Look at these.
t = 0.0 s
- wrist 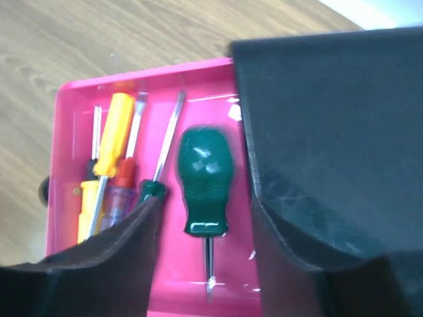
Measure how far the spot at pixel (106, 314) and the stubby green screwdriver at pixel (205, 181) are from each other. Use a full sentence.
Measured point to point, the spot at pixel (106, 314) and the stubby green screwdriver at pixel (205, 181) are 0.095 m apart.
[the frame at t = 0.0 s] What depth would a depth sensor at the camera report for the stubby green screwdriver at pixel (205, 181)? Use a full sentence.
Seen from the camera, the stubby green screwdriver at pixel (205, 181) lies at a depth of 0.163 m.
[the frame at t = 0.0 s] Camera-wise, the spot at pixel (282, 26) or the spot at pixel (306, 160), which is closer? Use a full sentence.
In the comparison between the spot at pixel (282, 26) and the spot at pixel (306, 160), the closer to the camera is the spot at pixel (306, 160).
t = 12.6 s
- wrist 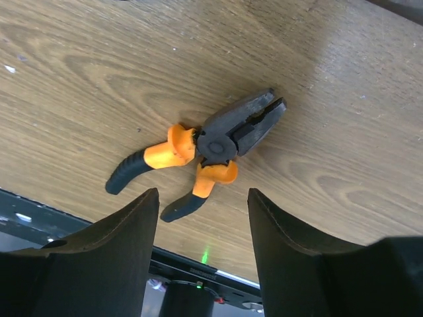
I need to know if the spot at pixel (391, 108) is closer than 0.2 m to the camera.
yes
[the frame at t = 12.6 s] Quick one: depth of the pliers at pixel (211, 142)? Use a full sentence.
Measured from the camera, the pliers at pixel (211, 142) is 0.131 m away.
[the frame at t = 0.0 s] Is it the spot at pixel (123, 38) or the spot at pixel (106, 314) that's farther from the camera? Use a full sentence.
Looking at the spot at pixel (123, 38) and the spot at pixel (106, 314), the one further back is the spot at pixel (123, 38).
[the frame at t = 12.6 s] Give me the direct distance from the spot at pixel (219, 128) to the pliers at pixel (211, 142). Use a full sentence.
The Euclidean distance from the spot at pixel (219, 128) to the pliers at pixel (211, 142) measures 0.010 m.
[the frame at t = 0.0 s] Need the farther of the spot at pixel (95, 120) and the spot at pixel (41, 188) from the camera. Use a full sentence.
Comparing the spot at pixel (95, 120) with the spot at pixel (41, 188), the object at greater depth is the spot at pixel (41, 188).
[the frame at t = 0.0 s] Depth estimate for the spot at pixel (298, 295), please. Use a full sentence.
From where the picture was taken, the spot at pixel (298, 295) is about 0.067 m away.
